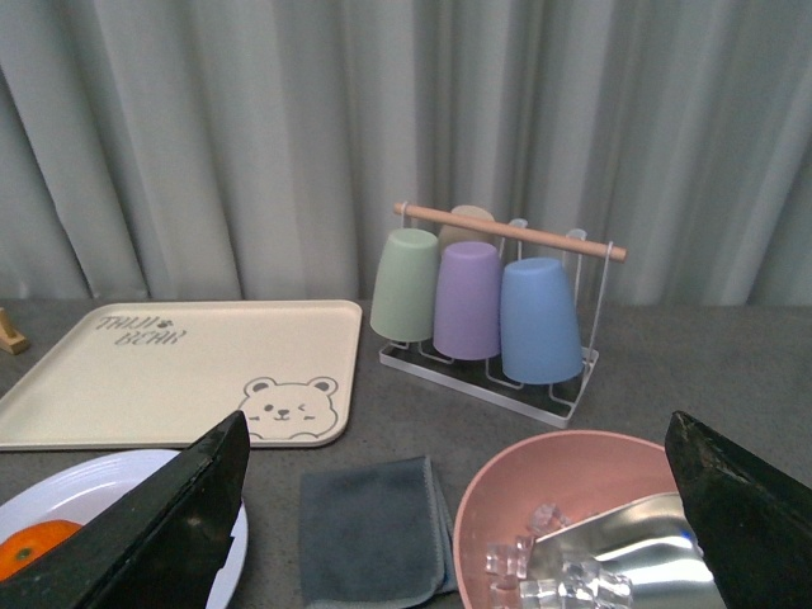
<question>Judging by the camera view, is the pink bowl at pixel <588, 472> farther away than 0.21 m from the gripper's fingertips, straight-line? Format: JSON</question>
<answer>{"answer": true}</answer>
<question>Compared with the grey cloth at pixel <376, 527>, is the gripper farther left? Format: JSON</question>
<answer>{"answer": false}</answer>
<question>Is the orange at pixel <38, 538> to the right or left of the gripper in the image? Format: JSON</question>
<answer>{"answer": "left"}</answer>
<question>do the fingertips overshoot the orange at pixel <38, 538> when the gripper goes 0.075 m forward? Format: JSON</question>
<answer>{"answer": false}</answer>
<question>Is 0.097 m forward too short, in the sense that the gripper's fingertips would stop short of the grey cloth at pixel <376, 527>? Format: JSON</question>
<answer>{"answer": true}</answer>
